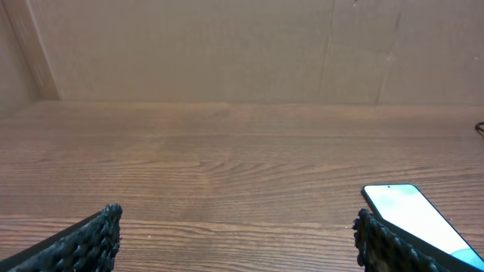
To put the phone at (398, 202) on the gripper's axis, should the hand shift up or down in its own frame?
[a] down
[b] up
a
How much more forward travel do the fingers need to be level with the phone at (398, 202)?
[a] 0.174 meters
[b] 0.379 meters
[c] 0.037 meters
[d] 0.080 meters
a
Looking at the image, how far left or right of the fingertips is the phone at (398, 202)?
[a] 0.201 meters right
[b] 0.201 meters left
a
